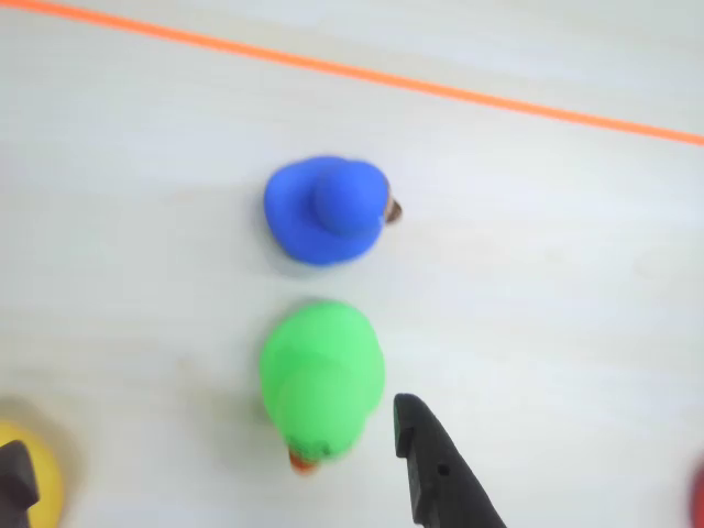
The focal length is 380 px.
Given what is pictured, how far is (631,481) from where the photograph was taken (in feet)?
0.605

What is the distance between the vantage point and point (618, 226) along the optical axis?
222mm

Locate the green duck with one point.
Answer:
(321, 375)

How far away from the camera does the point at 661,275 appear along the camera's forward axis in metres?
0.221

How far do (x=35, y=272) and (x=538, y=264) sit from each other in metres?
0.248

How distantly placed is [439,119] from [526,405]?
15.5cm

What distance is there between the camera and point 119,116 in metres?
0.181

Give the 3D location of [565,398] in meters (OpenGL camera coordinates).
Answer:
(0.125, -0.056, -0.196)

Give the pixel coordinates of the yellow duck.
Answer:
(39, 474)

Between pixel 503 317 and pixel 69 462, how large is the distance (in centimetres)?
21.3

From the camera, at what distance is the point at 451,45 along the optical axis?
208 mm

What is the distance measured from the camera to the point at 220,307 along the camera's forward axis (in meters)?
0.180

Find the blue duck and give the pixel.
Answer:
[327,210]

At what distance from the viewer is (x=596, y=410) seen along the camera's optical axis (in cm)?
19.5

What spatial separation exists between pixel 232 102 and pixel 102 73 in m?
0.062

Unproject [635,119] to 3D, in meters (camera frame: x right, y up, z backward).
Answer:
(0.188, 0.102, -0.227)

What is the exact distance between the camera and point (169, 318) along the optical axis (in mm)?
176
